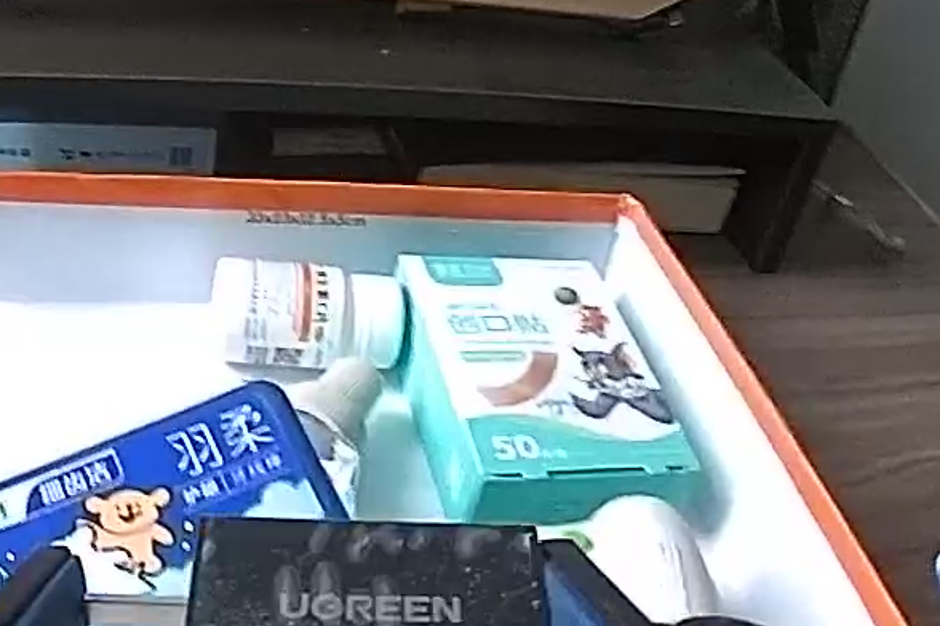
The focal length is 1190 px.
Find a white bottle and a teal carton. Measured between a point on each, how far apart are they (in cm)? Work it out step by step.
White bottle: at (290, 313), depth ≈ 35.8 cm
Teal carton: at (537, 401), depth ≈ 33.6 cm
Offset across the image ≈ 7.6 cm
Depth offset = 35.8 − 33.6 = 2.2 cm
Total distance = √(offset across the image² + depth offset²) = √(7.6² + 2.2²) = 7.9 cm
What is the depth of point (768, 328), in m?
0.45
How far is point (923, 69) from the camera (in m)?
0.71
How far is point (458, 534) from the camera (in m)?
0.14
